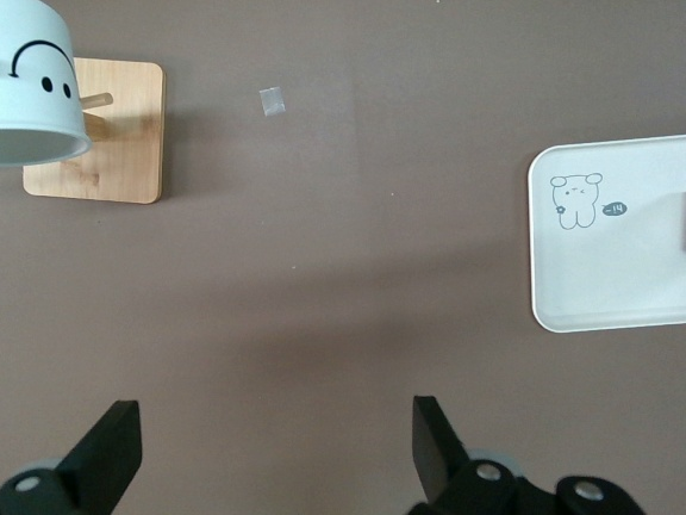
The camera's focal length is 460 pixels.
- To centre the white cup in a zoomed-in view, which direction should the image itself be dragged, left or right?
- right
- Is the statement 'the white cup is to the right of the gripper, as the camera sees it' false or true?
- false
